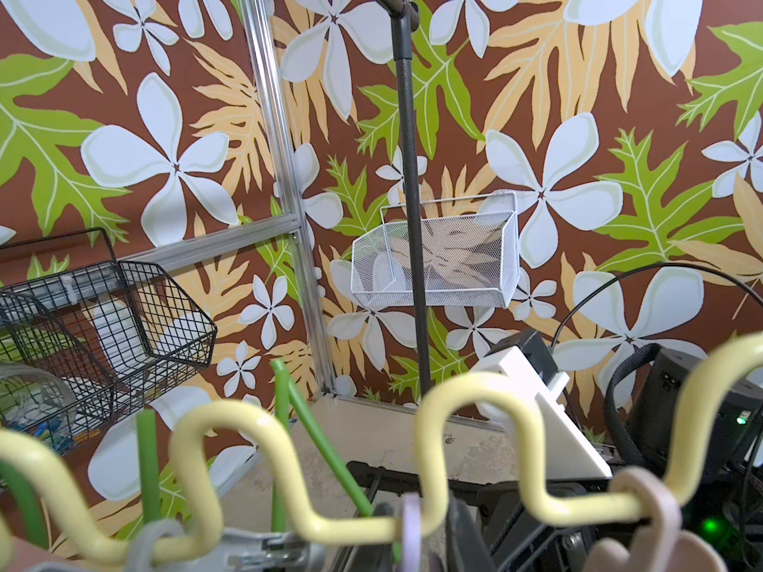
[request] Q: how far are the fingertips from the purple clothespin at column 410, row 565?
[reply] 2.3cm.
